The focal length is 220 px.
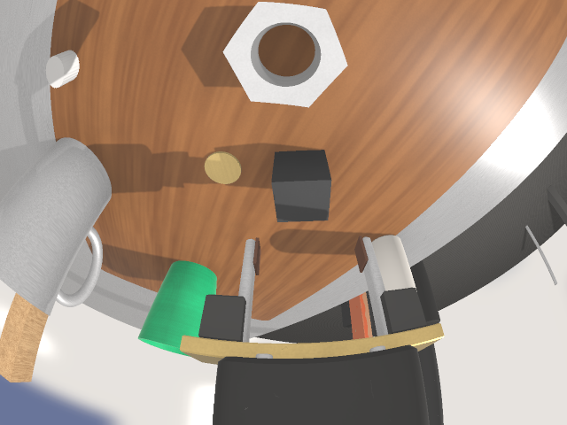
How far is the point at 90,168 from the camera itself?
0.109 m

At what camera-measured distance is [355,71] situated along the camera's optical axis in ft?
0.270

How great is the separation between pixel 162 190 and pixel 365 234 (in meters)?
0.152

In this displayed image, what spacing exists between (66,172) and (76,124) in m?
0.034

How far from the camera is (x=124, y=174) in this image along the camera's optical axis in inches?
4.98

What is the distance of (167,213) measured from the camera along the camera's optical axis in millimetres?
154

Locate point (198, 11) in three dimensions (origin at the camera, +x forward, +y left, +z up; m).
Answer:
(0.062, 0.036, 0.086)

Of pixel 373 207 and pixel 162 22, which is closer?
pixel 162 22

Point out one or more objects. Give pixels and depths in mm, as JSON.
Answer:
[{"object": "cap", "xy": [73, 74], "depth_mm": 67}, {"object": "mug", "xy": [54, 224], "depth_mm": 79}, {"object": "coin", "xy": [222, 167], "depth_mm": 121}, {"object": "cylinder", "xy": [392, 263], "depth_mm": 145}, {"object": "nut", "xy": [285, 84], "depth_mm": 75}, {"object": "block", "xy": [301, 186], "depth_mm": 99}]

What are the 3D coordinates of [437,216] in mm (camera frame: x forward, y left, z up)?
(148, -122, -3)

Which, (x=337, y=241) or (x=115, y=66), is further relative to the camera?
(x=337, y=241)

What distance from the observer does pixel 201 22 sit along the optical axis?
0.066m

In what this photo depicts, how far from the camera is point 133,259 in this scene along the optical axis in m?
0.212

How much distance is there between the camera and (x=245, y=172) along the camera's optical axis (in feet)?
0.413

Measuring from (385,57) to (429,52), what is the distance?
0.078 ft

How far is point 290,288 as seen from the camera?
23.4 centimetres

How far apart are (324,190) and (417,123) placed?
6.5 centimetres

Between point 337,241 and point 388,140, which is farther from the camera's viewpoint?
point 337,241
